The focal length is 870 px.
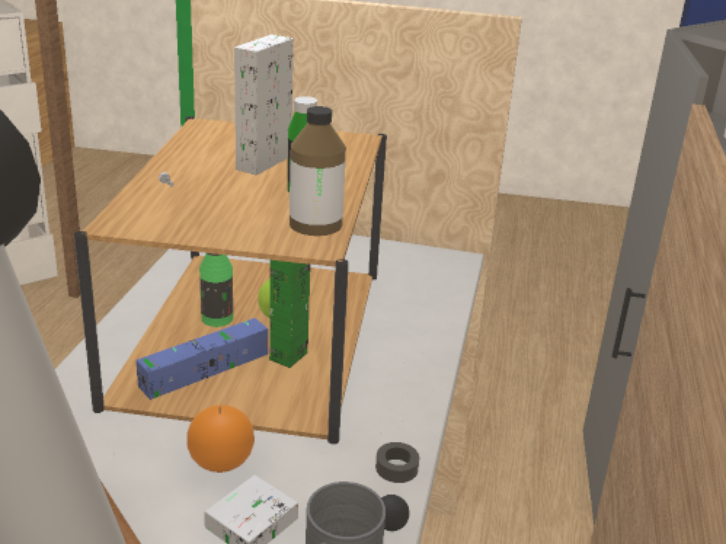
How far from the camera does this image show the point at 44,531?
0.453 m

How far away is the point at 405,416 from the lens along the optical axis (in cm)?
118.2

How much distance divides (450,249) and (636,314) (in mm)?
399

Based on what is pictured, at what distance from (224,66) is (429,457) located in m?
0.816

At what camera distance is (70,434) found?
460mm

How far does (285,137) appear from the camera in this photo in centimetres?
125.6

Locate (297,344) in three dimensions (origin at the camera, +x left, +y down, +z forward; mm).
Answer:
(94, 102, 1249)

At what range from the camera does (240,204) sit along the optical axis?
3.704 feet

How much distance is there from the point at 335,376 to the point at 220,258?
31.8 centimetres

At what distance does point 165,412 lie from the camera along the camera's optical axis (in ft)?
3.770

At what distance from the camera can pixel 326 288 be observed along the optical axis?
1456mm

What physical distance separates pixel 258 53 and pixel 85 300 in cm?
38.7

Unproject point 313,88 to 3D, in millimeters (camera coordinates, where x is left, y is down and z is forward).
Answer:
(88, -326, 1535)

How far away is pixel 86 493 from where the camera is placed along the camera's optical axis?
1.544 feet
